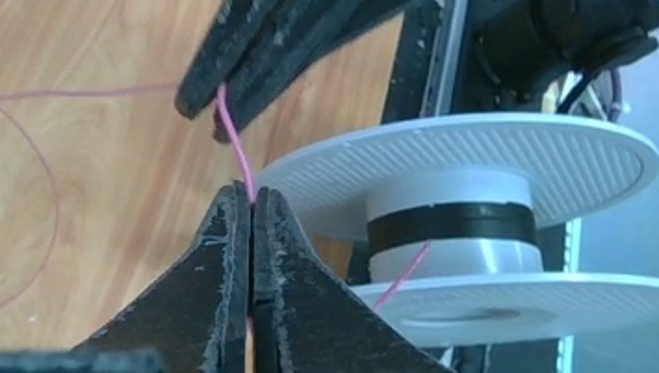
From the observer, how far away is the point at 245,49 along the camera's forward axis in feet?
0.478

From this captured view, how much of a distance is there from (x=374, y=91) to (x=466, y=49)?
0.293ft

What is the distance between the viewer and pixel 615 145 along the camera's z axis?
0.358m

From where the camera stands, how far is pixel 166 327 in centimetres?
8.4

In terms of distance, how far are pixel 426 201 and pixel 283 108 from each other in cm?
15.5

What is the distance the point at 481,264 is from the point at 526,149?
0.055m

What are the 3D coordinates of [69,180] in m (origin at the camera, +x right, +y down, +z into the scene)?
(-0.139, -0.003, 0.419)

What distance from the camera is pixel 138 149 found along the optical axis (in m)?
0.445

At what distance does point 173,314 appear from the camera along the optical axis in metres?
0.087

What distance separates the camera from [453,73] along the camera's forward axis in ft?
1.892

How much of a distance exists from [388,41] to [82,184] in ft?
0.806

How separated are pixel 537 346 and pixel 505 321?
0.154 metres

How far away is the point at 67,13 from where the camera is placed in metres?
0.448

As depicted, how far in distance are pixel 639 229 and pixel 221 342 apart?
584 millimetres

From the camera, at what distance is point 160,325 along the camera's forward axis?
0.275 feet

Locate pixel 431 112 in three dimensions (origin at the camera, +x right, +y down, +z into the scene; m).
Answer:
(0.069, -0.052, 0.558)

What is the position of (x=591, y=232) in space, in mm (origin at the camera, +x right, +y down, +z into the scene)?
(183, 31, 590)

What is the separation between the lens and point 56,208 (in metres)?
0.412
